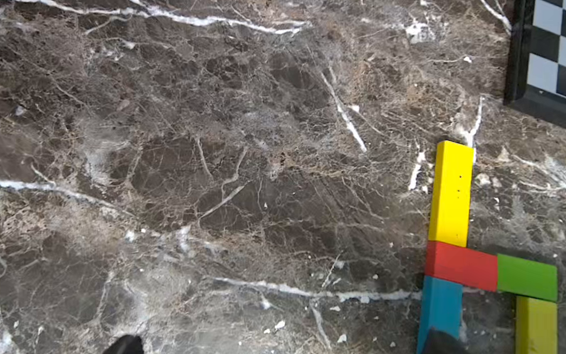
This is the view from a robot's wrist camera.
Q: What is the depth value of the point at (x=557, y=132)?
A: 0.359m.
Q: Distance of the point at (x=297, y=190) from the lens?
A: 0.308m.
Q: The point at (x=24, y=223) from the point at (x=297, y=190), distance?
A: 0.225m.
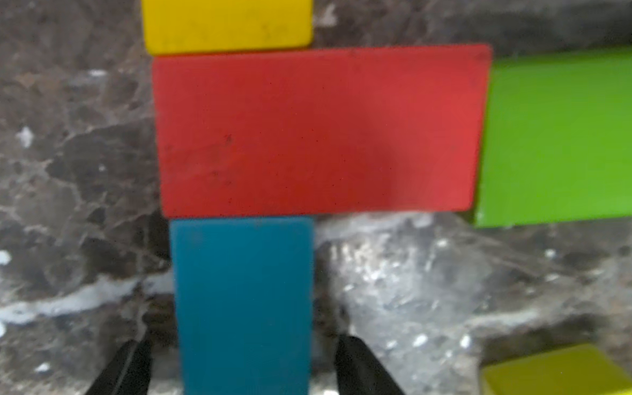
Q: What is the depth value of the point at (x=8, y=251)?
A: 0.077m.
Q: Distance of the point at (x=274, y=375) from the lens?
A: 0.083m.
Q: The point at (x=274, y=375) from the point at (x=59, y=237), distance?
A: 0.059m.
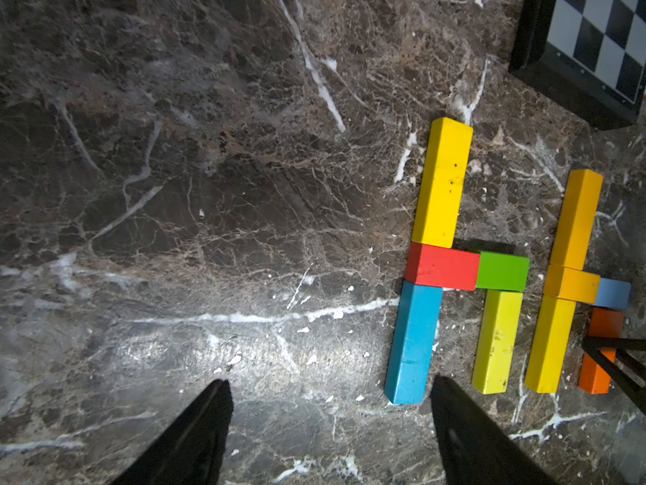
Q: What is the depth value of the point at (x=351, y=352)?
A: 0.212m.
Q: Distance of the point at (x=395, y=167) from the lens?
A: 0.206m.
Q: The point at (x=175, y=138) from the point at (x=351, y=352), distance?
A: 0.182m.
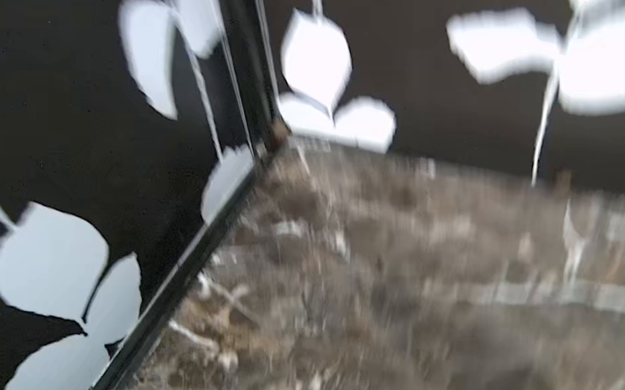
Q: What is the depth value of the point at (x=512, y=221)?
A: 0.381m.
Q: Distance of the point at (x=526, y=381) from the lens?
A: 0.287m.
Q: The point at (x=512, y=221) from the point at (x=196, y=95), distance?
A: 0.303m.
